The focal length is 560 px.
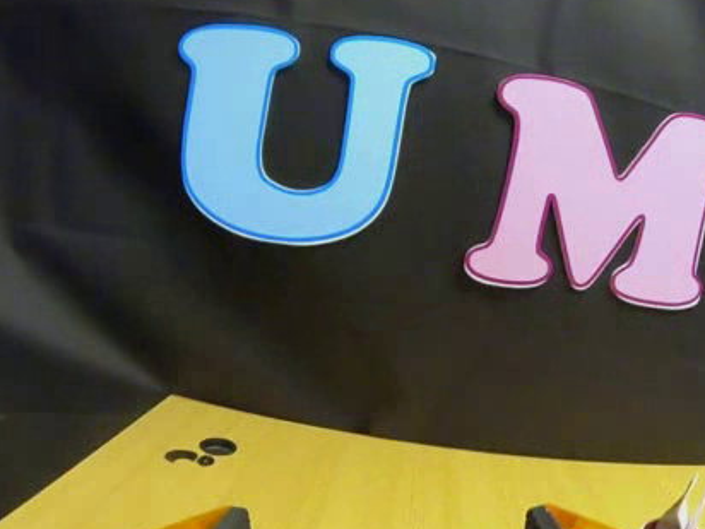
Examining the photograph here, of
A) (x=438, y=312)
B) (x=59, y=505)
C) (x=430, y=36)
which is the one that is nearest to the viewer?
(x=59, y=505)

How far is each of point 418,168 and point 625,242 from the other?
1.066ft

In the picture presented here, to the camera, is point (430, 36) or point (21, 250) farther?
point (21, 250)

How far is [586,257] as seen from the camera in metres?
0.733

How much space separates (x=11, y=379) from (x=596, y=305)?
37.12 inches

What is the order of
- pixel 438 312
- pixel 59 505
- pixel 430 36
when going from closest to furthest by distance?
1. pixel 59 505
2. pixel 430 36
3. pixel 438 312

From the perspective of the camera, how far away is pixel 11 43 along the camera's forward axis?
717mm

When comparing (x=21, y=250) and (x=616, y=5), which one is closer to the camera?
(x=616, y=5)

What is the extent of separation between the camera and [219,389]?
0.886 m

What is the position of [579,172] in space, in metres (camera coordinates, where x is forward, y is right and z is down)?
(0.700, 0.310, -0.146)

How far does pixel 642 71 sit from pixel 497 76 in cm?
20.6

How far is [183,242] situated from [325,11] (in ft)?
1.401

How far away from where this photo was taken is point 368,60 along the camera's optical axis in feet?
2.237

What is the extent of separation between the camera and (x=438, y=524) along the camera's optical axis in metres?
0.646

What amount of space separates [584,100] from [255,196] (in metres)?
0.475

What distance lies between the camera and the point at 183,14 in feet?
2.230

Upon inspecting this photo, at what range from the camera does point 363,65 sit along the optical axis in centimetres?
68.5

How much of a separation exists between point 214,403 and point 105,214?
1.318ft

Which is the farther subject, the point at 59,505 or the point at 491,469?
the point at 491,469

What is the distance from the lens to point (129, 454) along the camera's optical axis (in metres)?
0.704

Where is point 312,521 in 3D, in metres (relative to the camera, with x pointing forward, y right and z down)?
(0.623, -0.056, 0.366)

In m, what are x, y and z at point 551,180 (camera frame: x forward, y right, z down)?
(0.709, 0.271, -0.132)

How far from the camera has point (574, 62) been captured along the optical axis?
648mm
